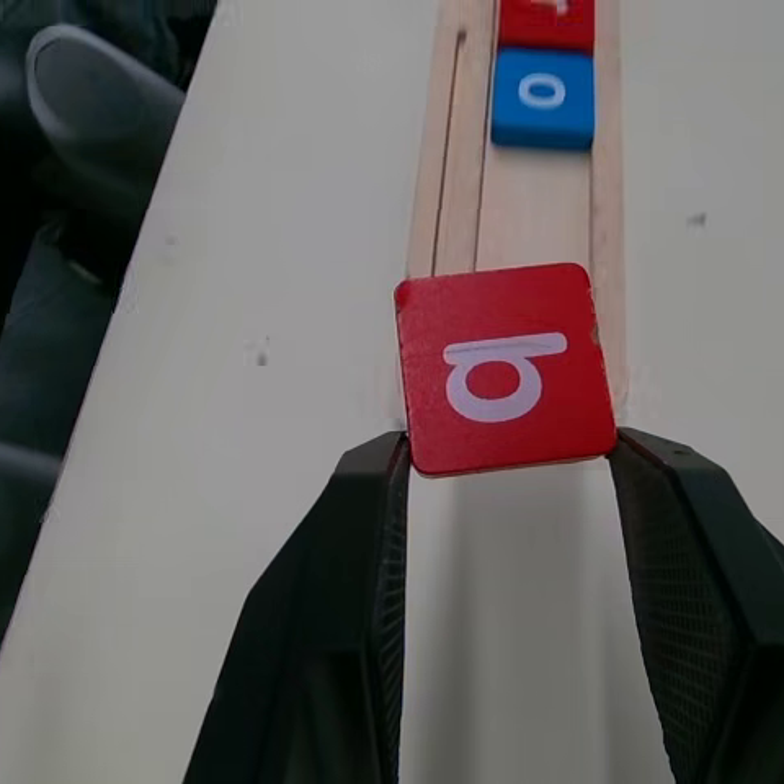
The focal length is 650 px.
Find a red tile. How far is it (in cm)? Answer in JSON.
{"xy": [505, 384], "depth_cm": 9.8}
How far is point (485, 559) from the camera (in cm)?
16.3
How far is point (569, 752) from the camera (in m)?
0.150
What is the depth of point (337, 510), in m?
0.075
